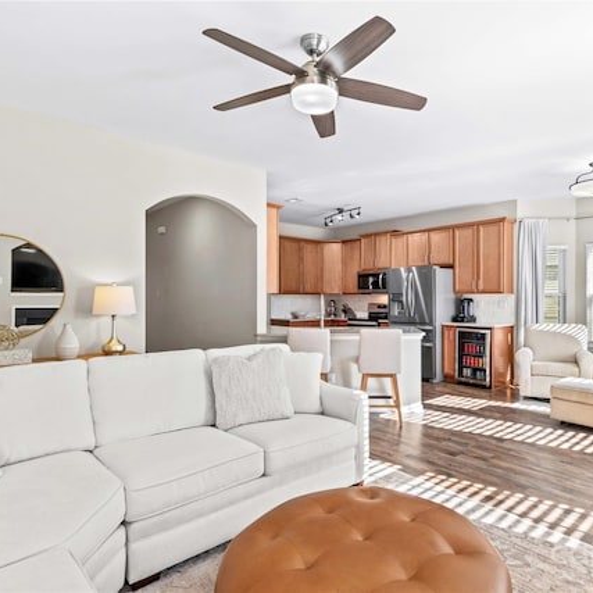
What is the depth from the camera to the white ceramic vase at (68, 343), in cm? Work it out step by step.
Edge pixels: (67, 323), (67, 360)
Actual span parallel to the image plane ≈ 28.8 cm
Span in pixels = 360 − 323 = 37 px
Focal length ≈ 450 px
Depth = focal length × actual span ÷ span in pixels = 450 × 28.8 ÷ 37 = 350.3 cm
